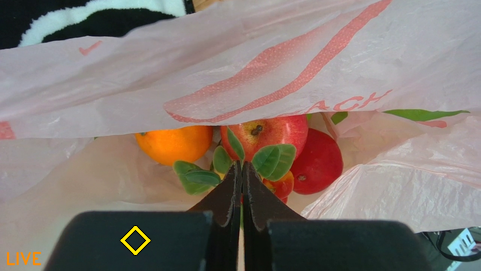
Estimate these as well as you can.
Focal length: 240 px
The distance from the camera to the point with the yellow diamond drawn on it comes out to 0.03 m.
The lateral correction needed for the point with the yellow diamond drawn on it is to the left.
